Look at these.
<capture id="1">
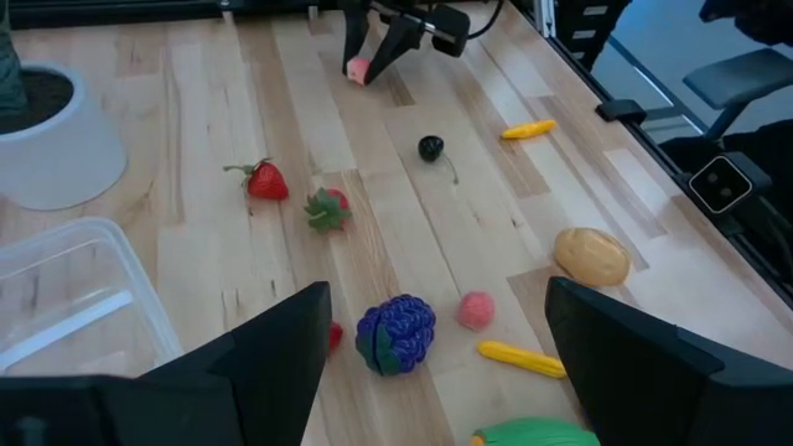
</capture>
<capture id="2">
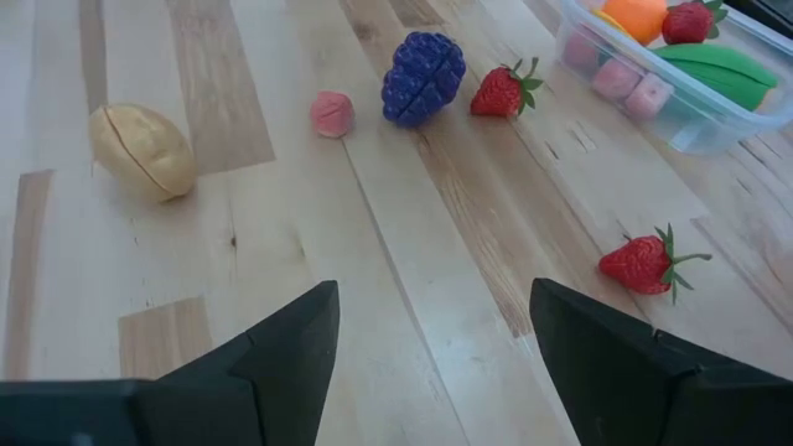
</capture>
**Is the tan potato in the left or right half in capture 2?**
left

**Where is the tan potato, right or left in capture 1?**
right

